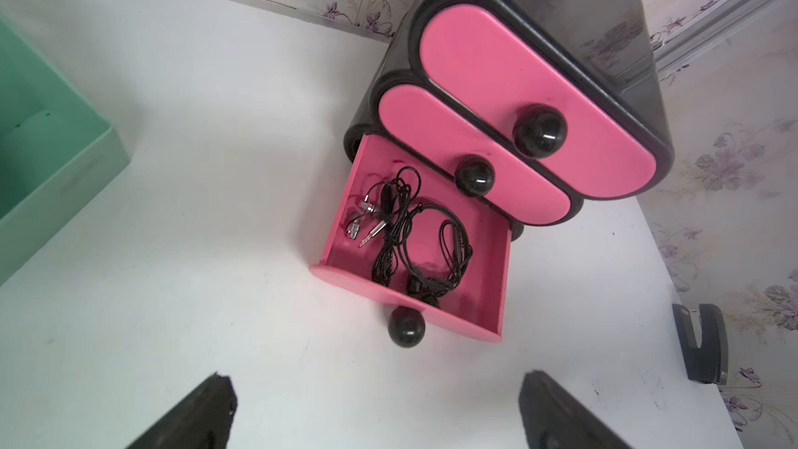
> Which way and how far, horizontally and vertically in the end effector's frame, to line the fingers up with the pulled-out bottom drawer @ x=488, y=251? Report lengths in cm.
Right by 11.5 centimeters, down by 9.3 centimeters.
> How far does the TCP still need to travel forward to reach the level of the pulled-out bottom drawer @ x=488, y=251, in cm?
21.2 centimeters.
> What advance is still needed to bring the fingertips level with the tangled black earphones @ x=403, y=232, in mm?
177 millimeters.
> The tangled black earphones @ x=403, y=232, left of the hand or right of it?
Right.
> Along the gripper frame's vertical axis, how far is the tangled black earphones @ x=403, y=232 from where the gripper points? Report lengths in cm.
Down by 5.1 centimeters.
